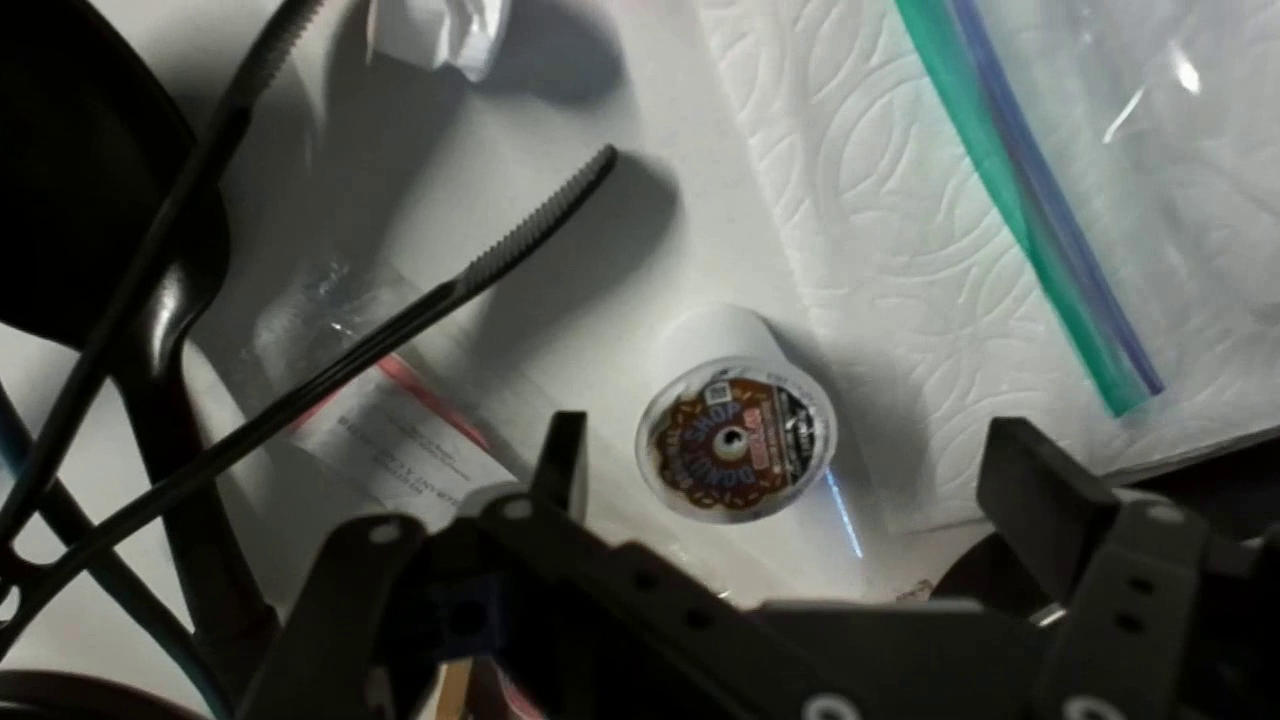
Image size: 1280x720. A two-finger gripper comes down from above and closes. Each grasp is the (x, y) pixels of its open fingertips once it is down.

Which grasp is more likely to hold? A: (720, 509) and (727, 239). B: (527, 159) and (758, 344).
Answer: A

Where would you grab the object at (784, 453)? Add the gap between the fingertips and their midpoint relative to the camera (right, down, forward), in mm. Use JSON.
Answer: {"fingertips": [[600, 411], [851, 363]], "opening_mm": 72, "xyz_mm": [22, 7, 208]}

